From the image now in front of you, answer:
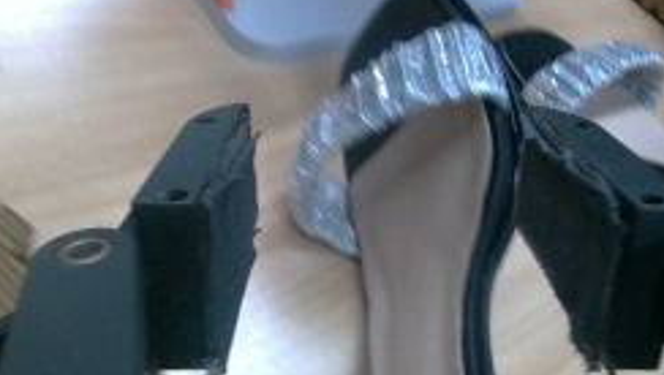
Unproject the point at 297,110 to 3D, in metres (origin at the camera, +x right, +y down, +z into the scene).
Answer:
(-0.016, -0.038, 0.291)

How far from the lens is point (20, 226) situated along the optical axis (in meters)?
0.118

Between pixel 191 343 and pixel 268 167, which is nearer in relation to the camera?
pixel 191 343

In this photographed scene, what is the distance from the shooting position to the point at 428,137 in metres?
0.214

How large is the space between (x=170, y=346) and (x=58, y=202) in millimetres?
159

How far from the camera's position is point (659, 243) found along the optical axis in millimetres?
76

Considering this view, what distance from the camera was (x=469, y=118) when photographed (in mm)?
196

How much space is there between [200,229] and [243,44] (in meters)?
0.235

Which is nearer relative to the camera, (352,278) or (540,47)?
(352,278)

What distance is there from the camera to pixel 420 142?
21.8 cm

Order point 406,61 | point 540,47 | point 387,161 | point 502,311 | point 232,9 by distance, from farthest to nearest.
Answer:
point 540,47, point 232,9, point 502,311, point 387,161, point 406,61

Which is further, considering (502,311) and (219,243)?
(502,311)

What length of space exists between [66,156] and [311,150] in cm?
9.8

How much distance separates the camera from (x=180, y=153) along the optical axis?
90 millimetres

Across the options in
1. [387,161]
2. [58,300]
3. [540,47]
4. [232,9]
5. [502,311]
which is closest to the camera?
[58,300]

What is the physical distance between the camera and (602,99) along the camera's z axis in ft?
1.178

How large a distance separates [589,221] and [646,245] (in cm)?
1.0

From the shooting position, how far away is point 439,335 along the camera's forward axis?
18.7 cm

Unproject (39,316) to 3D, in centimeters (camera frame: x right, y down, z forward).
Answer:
(-3.1, 1.3, 6.3)

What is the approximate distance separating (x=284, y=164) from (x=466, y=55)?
0.106 metres

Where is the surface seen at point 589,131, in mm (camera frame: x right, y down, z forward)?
(43, -9, 97)

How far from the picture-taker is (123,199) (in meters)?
0.229

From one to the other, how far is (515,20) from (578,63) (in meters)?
0.104
